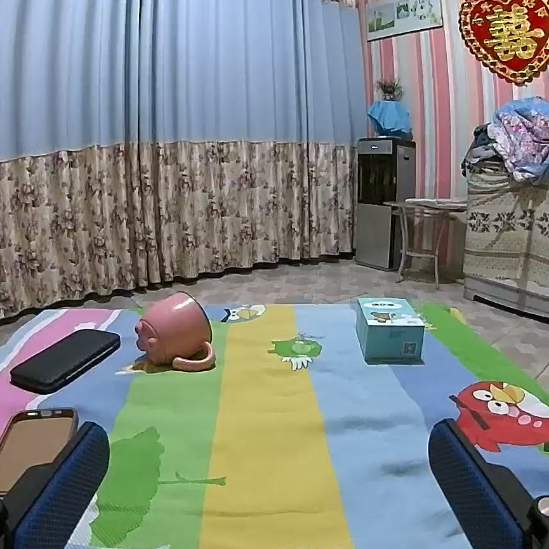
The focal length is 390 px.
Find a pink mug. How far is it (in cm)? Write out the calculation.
Position in the image: (172, 331)
Endpoints: (137, 338), (211, 328)
Span in the image = sqrt((211 - 137)^2 + (338 - 328)^2) = 75 px
True span: about 8.8 cm
Distance = focal length * true span / span in the image = 390 * 8.8 / 75 = 45.8 cm
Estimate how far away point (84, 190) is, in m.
2.08
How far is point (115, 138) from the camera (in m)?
2.08
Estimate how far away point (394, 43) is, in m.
2.55
